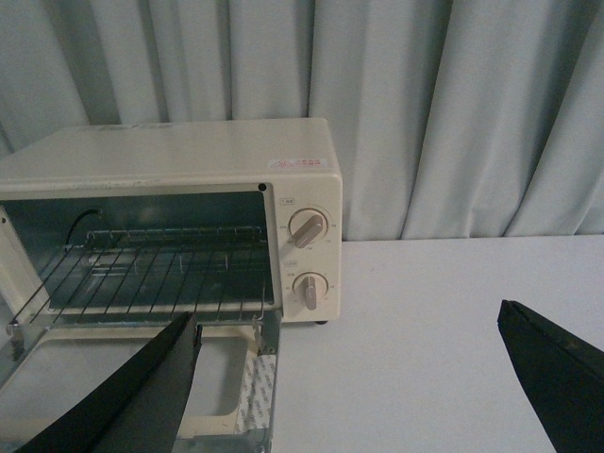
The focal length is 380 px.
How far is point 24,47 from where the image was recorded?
44.0 cm

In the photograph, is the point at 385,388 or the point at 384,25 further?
the point at 384,25

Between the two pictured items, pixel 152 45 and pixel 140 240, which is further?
pixel 140 240

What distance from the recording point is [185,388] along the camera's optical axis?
91mm

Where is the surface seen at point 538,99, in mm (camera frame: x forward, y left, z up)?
(489, -310, 173)

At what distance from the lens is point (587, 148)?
0.507 metres

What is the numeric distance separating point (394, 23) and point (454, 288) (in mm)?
346

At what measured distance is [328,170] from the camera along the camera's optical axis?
0.339 meters

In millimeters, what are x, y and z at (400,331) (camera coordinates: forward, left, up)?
(447, -117, -120)

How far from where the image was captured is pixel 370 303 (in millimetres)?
490

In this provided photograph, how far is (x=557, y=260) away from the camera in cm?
56.0

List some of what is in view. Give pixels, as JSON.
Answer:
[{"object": "oven", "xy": [189, 151]}]

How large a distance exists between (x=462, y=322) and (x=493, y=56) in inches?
12.70

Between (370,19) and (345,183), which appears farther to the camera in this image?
(345,183)

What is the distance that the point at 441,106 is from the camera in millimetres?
477

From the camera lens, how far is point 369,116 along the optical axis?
1.628 ft

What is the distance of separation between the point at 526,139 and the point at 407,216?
19.5 centimetres

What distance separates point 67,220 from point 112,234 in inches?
2.40
